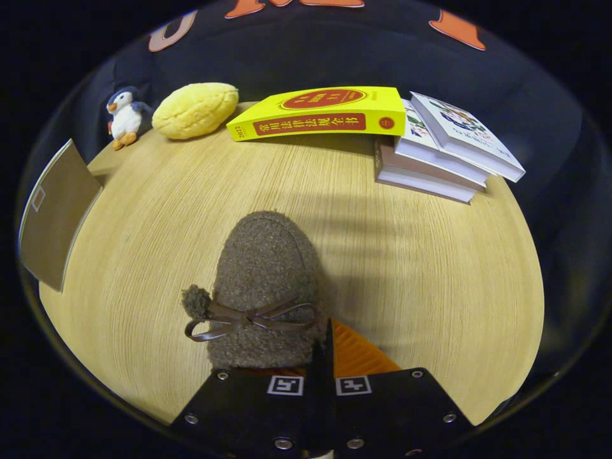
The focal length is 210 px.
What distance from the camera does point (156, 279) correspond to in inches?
6.99

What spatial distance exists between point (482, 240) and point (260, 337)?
26.9 centimetres

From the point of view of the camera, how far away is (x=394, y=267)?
0.598ft

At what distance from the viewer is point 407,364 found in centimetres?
13.2

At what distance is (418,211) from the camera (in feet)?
0.71

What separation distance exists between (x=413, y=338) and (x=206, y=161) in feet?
1.18

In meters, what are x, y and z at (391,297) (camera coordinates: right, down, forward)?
(0.076, 0.070, 0.168)

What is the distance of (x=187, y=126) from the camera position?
0.27 metres

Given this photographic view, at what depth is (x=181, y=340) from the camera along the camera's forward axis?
142 mm

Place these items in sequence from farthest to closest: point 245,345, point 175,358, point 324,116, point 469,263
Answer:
point 324,116, point 469,263, point 175,358, point 245,345

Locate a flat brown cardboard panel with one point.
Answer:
(57, 216)

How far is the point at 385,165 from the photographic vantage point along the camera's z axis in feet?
0.72

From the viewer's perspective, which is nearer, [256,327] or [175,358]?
[256,327]

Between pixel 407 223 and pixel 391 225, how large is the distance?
2.1cm

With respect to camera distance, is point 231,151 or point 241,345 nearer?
point 241,345

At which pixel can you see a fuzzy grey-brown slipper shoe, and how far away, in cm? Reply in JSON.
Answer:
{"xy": [264, 280], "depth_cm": 12.0}

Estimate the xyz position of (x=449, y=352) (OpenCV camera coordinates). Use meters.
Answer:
(0.135, 0.135, 0.131)

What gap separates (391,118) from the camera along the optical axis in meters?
0.20

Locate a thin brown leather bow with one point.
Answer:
[248,317]

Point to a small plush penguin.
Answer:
[124,118]

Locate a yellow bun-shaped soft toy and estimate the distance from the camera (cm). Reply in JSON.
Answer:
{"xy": [196, 109], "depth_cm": 25.4}

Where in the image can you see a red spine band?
(312,124)

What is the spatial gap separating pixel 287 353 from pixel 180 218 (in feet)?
0.70
